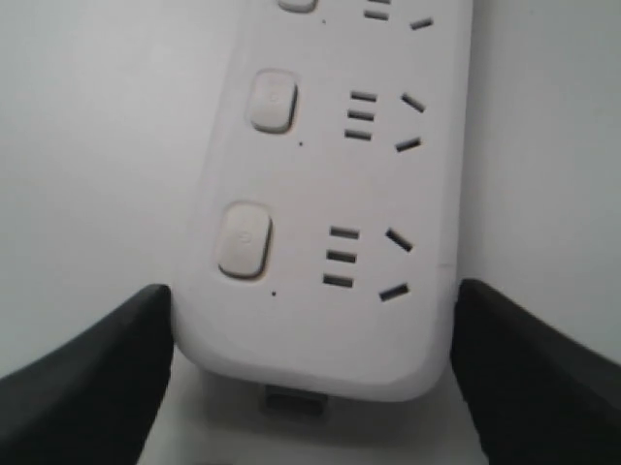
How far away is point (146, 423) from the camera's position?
0.279ft

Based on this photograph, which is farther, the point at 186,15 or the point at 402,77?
the point at 186,15

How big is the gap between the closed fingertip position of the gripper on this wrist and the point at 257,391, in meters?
0.034

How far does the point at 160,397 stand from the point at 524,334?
7.0cm

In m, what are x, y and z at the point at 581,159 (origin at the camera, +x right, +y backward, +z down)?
(0.098, -0.173, -0.019)

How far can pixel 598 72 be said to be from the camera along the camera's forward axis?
0.609 feet

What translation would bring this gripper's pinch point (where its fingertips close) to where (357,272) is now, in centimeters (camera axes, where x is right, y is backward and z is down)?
(1.1, -0.1, -1.6)

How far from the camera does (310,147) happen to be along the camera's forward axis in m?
0.132

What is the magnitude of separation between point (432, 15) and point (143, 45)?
4.08 inches

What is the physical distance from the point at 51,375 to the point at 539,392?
7.4 cm

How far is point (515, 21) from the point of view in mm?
191

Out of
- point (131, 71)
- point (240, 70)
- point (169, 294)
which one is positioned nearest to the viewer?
point (169, 294)

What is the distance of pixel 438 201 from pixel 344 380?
0.174 ft

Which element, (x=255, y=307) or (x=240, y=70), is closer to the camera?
(x=255, y=307)

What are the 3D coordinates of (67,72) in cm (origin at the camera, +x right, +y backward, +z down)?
(-8.6, -17.3, -5.0)

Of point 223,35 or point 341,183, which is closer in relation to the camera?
point 341,183

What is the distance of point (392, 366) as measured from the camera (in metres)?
0.114

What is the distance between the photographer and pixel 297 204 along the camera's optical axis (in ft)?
0.412

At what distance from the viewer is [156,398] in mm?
91

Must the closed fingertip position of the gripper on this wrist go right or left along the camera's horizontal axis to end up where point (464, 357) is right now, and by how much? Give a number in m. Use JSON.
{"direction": "right", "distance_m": 0.030}

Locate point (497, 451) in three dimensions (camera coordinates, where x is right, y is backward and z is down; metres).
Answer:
(0.033, -0.085, 0.042)

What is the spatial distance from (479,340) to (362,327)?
3.2cm

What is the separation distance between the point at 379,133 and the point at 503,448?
0.271 ft

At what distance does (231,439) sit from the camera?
136 millimetres

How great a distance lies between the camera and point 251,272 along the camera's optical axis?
0.118 meters

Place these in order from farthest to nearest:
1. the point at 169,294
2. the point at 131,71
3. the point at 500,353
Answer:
the point at 131,71
the point at 169,294
the point at 500,353

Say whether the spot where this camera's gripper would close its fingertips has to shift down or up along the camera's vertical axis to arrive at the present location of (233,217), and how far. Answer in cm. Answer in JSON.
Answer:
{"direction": "up", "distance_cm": 3.0}
